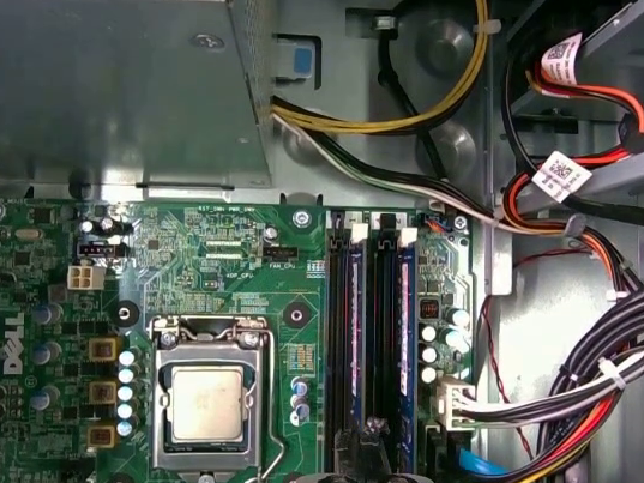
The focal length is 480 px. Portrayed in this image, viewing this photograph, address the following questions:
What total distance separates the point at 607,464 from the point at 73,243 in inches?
10.97

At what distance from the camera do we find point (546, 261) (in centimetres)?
23.7

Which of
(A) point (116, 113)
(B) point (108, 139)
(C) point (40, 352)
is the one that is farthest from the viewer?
(C) point (40, 352)

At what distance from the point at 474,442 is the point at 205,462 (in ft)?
0.408

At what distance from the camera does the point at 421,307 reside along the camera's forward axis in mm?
208

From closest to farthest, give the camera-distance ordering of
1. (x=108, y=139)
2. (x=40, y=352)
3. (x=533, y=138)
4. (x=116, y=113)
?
(x=116, y=113), (x=108, y=139), (x=40, y=352), (x=533, y=138)

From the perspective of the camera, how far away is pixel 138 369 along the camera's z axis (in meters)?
0.204

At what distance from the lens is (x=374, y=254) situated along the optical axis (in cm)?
20.9

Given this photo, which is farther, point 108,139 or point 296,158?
point 296,158

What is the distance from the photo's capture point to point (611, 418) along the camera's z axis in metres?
0.234

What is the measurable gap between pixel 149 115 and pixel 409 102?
0.138 meters

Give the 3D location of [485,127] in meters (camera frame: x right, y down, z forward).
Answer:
(0.080, -0.056, 0.234)

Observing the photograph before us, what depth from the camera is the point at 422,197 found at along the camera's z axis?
223 millimetres

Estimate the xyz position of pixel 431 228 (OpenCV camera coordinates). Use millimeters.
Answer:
(50, -6, 217)

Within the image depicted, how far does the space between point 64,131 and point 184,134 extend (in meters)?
0.036

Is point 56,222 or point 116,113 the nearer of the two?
point 116,113

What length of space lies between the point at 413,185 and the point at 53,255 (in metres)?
0.162

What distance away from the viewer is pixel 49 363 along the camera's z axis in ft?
0.668

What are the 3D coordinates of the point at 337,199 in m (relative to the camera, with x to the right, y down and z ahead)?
(0.008, -0.020, 0.227)

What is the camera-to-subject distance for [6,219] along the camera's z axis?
0.208 metres

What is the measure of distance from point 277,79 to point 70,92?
0.427 feet

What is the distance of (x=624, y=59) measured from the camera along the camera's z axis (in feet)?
0.555
